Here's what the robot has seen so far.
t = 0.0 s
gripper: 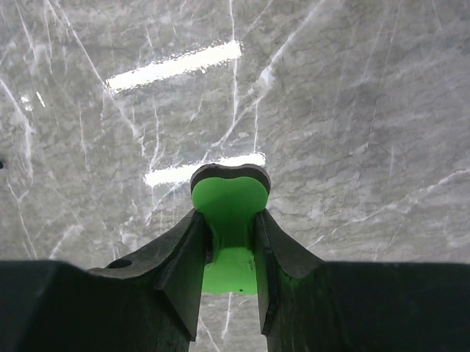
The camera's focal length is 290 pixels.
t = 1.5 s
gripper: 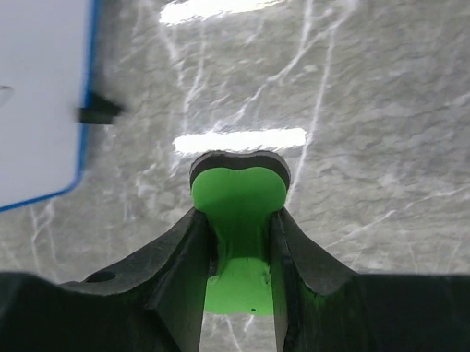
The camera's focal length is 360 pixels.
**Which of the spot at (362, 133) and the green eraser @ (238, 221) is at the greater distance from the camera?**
the spot at (362, 133)

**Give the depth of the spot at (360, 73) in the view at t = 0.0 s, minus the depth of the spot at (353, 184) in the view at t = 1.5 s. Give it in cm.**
-6 centimetres

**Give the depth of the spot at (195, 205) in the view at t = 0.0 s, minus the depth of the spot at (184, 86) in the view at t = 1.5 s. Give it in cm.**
-18 centimetres

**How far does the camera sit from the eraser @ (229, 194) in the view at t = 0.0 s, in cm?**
approximately 12 centimetres

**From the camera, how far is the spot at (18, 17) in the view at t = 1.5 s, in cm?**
approximately 24 centimetres

